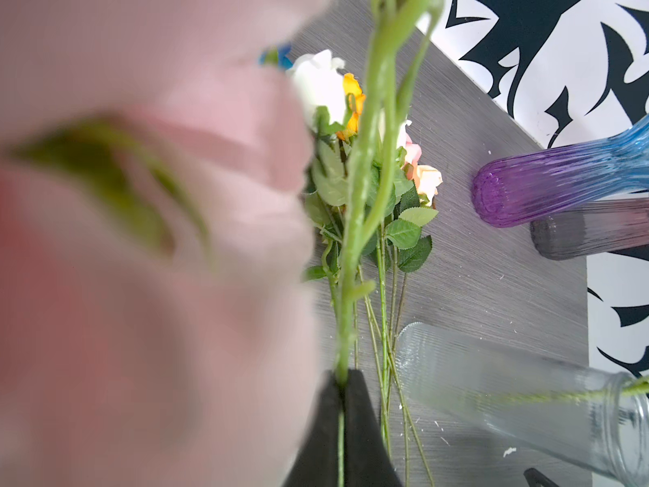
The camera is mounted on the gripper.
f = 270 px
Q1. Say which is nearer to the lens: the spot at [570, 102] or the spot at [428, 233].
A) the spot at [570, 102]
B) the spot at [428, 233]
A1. B

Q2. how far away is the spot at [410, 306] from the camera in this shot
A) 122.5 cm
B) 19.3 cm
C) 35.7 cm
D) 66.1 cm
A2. C

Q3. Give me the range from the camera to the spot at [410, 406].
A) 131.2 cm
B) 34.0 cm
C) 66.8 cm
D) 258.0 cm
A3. B

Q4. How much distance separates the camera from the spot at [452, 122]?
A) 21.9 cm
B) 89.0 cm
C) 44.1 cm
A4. C

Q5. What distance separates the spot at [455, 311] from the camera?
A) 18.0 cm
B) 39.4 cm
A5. B

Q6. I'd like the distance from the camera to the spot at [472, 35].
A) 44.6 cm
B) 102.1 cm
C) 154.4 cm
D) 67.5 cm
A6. A

